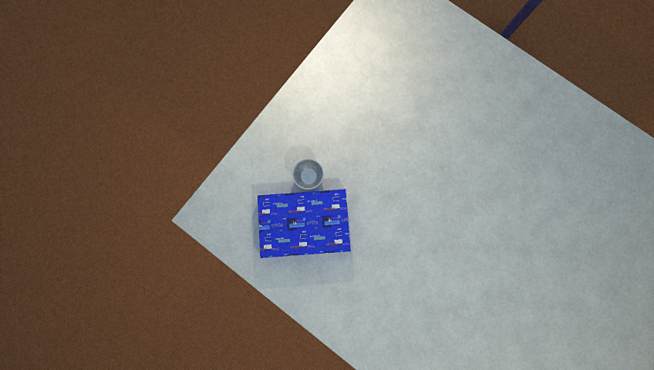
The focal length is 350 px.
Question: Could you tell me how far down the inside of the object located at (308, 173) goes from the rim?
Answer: approximately 38 mm

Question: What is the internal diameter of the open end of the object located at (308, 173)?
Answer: approximately 81 mm

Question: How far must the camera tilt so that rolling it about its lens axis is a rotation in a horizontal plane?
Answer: approximately 8°

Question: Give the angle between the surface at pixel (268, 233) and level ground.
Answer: approximately 0°

